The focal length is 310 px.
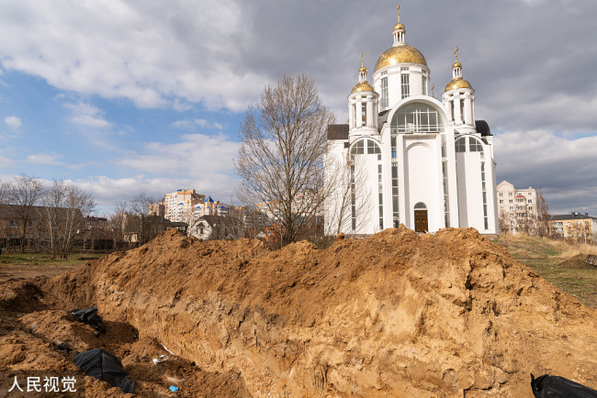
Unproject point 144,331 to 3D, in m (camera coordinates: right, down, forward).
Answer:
(-3.39, 2.93, 6.91)

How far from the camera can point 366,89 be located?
32.8 metres

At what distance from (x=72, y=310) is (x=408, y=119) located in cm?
3095

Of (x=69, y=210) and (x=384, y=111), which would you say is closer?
(x=69, y=210)

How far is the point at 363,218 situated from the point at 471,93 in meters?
19.2

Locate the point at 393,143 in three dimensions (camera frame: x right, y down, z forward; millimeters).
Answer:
(9481, -5542, 31219)

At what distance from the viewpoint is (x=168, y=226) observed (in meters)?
39.1

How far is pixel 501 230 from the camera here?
193ft

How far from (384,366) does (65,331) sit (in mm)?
5759

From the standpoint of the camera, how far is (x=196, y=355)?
5.67m

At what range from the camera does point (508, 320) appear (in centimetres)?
352

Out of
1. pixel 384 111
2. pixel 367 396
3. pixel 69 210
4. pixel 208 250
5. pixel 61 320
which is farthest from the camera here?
pixel 384 111

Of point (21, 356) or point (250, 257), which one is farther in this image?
point (250, 257)

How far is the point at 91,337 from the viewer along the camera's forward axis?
20.1ft

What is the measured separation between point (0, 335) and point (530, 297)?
8098 millimetres

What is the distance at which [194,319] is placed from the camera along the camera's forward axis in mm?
5828

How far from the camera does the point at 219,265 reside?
6578 millimetres

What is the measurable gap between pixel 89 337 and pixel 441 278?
21.1 ft

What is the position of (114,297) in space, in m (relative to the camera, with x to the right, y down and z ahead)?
(-4.75, 2.55, 8.07)

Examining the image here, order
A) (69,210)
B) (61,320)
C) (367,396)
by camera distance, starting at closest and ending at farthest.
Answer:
(367,396), (61,320), (69,210)

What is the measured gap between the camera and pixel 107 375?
4504 mm

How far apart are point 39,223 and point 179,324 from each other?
3388cm
